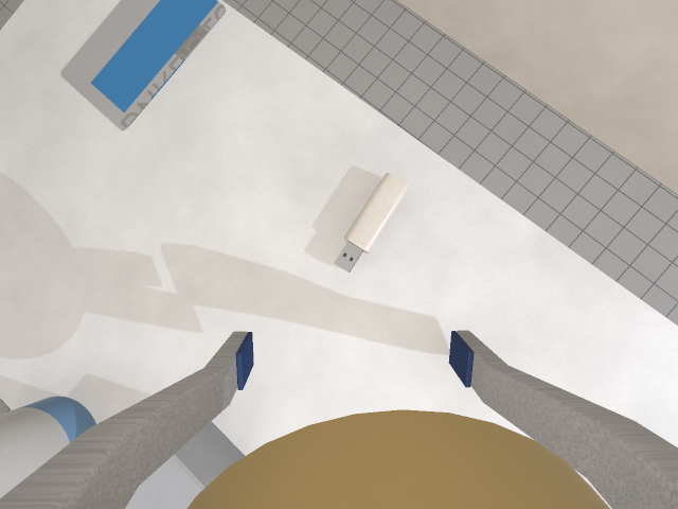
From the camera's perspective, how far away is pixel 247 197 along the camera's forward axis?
16.2 cm

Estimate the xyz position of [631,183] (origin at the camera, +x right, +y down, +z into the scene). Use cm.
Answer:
(13.0, -3.1, 14.4)

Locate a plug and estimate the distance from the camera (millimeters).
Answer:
(372, 220), 144 millimeters

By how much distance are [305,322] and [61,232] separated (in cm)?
14.0

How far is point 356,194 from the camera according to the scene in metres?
0.16

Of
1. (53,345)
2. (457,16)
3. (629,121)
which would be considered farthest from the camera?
(457,16)

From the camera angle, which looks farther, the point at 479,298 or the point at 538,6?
the point at 538,6

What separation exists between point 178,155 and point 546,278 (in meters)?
0.19

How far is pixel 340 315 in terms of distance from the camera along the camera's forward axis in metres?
0.15

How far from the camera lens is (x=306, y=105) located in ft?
0.53

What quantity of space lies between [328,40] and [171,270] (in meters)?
0.14

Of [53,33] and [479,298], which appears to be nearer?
[479,298]

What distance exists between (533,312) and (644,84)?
0.44 m

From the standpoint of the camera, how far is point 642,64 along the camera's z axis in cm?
37.4

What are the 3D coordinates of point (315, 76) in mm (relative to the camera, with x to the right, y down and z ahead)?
(-12, -90, 164)

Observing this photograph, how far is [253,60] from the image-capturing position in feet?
0.55

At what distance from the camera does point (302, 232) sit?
0.517 feet

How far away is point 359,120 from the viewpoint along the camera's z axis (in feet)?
0.52

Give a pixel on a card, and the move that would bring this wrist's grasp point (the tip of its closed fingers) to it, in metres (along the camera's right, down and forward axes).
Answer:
(138, 53), offset (-0.115, -0.149, 0.037)

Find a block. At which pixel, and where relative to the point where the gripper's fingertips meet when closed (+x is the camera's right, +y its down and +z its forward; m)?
(186, 472), offset (-0.064, 0.043, -0.015)
